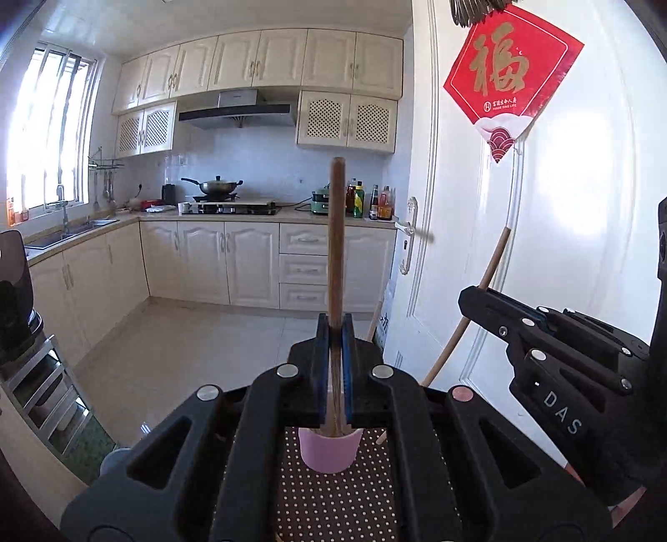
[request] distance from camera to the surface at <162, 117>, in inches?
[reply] Roughly 61.6 in
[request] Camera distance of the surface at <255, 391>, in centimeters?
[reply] Roughly 6.9 cm
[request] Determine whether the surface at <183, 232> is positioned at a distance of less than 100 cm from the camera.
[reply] Nope
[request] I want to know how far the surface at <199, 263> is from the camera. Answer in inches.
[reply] Roughly 67.9 in
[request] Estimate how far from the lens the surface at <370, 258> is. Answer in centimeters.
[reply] Roughly 178.8 cm
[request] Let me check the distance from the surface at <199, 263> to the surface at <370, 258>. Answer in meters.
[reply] Roughly 1.248 m
